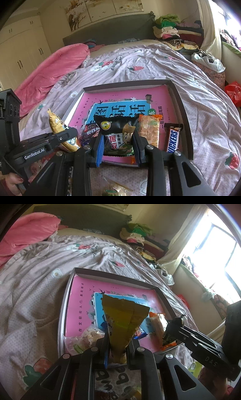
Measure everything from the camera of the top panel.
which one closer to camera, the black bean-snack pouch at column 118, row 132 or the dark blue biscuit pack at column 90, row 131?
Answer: Should be the black bean-snack pouch.
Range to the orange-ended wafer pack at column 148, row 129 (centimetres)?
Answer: Depth: 15.7 cm.
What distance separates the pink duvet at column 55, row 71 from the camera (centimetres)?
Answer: It's 59.9 cm away.
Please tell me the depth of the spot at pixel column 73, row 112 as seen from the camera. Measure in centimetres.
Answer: It's about 27.2 cm away.
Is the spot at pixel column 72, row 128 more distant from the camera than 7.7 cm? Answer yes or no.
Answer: yes
